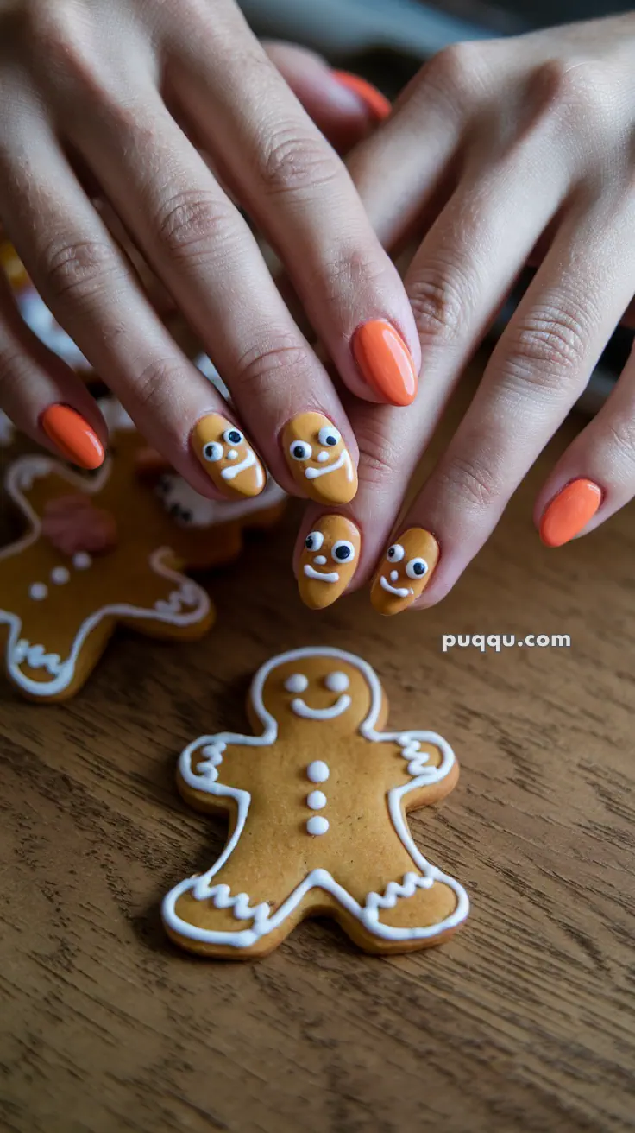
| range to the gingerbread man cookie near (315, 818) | 26.8 centimeters |
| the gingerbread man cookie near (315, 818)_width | 5.8 centimeters |
